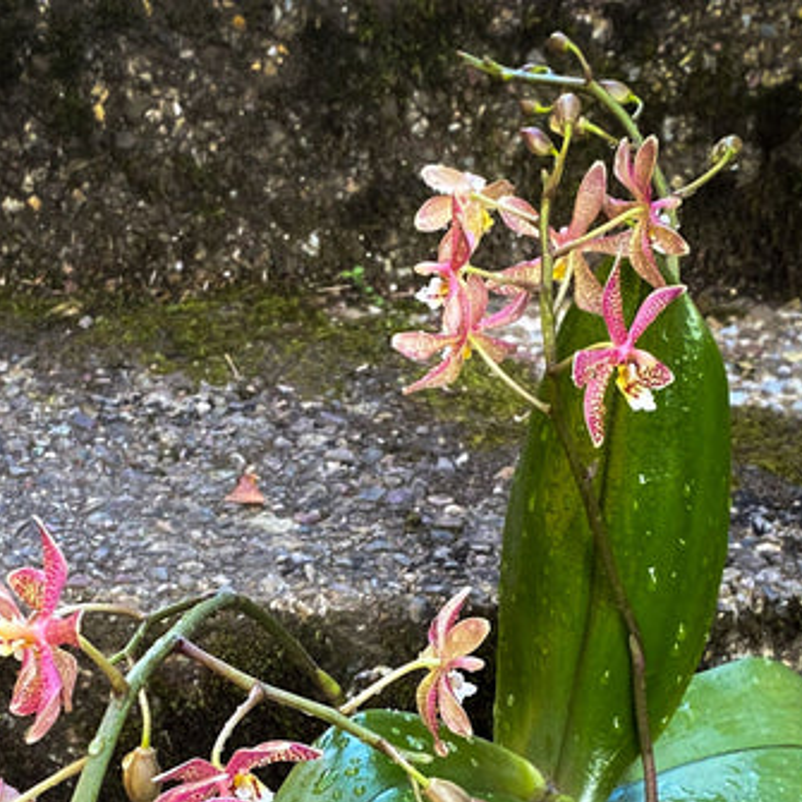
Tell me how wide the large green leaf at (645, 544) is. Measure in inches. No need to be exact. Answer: around 3in
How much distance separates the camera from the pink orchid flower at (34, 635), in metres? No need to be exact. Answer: around 0.59m
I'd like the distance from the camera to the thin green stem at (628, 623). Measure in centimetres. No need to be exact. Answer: around 72cm
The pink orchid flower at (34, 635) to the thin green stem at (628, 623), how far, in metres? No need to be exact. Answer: around 0.21m
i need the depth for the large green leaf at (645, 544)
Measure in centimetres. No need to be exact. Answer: around 72cm
